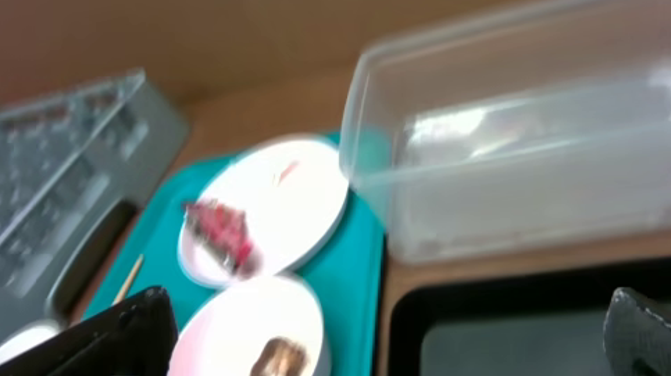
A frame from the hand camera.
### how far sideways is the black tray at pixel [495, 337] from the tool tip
Right 2.8 inches.

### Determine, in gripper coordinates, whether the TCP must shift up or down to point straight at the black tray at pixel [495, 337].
Down.

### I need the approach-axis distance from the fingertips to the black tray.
6.0 inches.

